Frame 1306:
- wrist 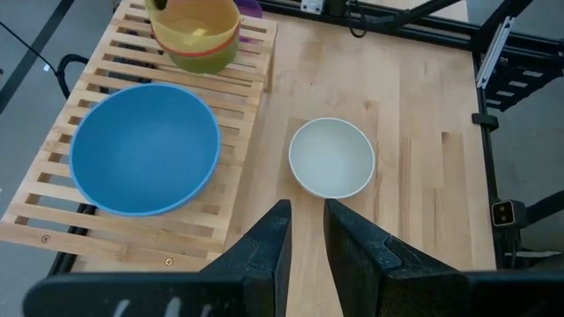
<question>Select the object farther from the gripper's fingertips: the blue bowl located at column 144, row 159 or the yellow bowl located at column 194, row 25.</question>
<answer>the yellow bowl</answer>
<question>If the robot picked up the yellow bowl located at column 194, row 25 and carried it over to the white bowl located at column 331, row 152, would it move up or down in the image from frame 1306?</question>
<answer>down</answer>
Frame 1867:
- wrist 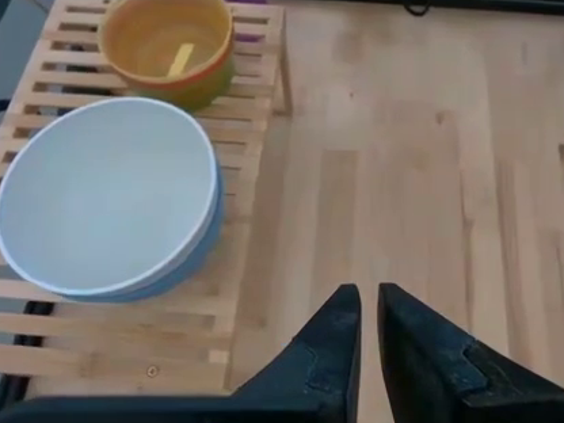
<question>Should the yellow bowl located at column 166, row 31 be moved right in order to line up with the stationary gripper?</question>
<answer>yes</answer>
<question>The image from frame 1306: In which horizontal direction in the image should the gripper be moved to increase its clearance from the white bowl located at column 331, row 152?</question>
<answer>left</answer>
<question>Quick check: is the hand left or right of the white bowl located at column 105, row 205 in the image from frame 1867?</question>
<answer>right</answer>
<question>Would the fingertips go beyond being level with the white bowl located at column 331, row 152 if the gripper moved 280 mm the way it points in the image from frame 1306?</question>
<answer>no</answer>
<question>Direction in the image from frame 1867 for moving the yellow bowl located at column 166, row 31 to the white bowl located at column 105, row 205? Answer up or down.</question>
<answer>down</answer>
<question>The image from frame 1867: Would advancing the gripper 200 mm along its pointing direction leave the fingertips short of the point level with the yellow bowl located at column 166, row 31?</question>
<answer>yes</answer>
